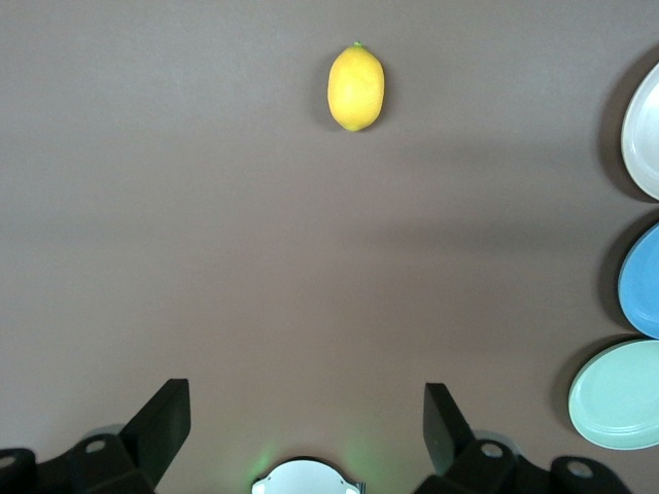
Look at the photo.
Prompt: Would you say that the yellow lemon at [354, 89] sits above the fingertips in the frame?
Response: Yes.

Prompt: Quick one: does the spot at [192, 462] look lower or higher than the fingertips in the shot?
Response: Lower.

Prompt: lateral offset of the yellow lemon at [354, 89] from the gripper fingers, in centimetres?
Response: 3.3 centimetres to the right.

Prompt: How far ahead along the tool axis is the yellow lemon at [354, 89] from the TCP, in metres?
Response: Roughly 0.277 metres.

